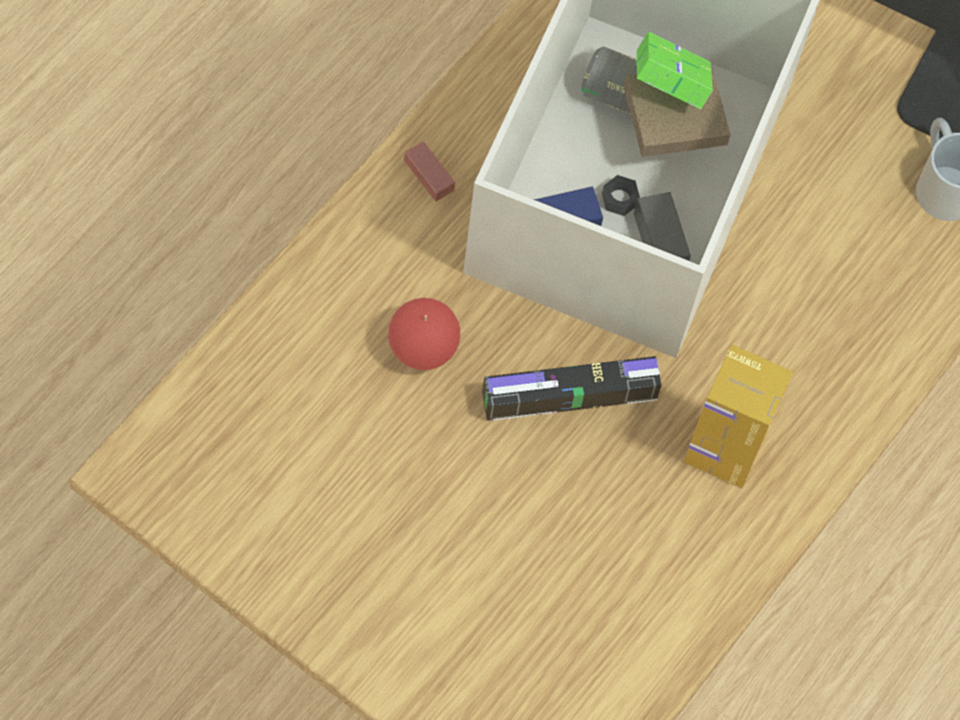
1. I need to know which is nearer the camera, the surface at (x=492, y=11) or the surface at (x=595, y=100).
I'd say the surface at (x=595, y=100).
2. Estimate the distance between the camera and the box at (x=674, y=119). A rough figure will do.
It's roughly 2.9 m from the lens.
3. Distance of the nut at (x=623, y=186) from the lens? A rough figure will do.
3.0 m.
